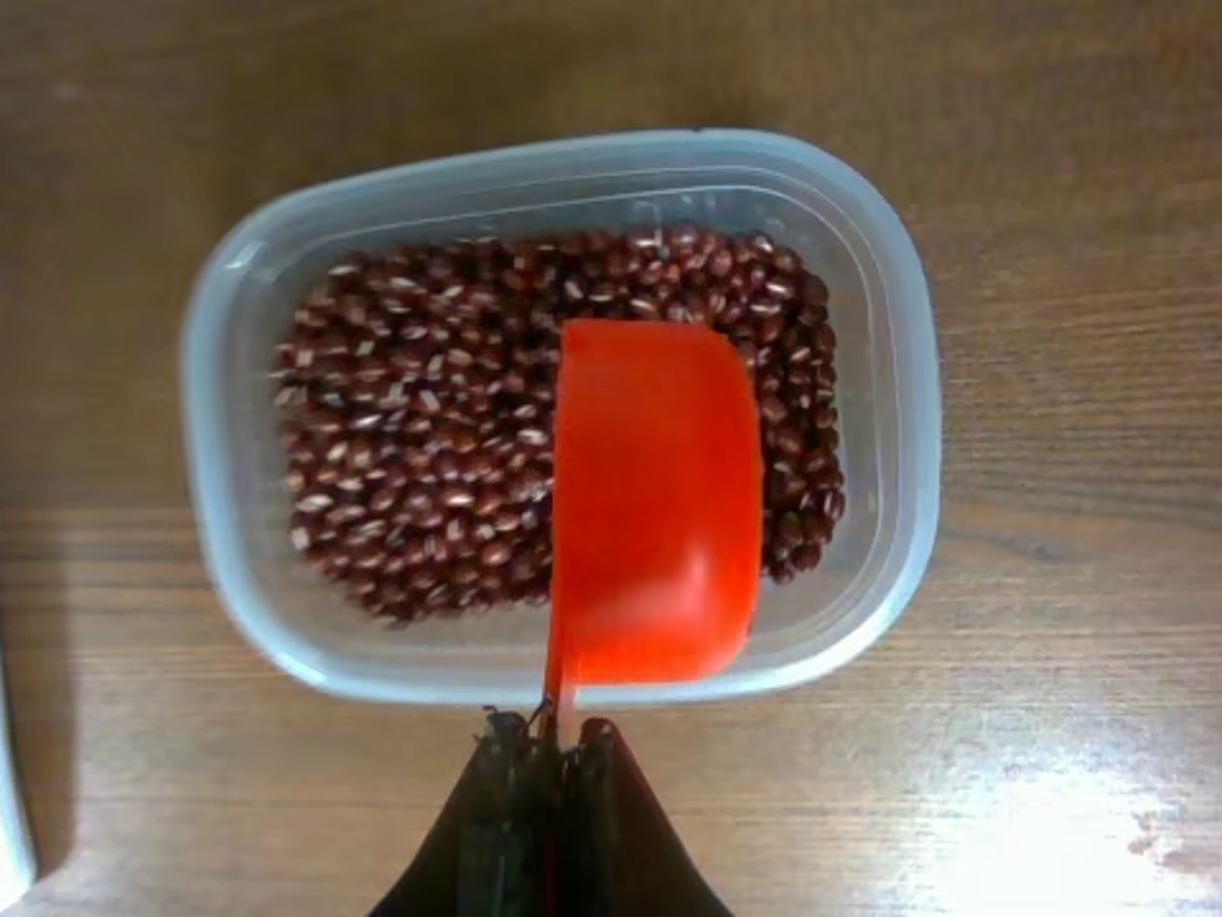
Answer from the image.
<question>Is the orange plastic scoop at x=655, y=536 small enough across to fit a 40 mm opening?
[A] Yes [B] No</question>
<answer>[A]</answer>
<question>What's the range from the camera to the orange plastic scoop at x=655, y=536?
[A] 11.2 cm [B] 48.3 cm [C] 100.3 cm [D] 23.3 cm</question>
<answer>[A]</answer>
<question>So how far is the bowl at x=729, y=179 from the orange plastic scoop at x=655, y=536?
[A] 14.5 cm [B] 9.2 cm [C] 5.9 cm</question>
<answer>[B]</answer>
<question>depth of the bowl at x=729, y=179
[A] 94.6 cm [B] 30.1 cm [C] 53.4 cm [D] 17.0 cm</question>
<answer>[D]</answer>
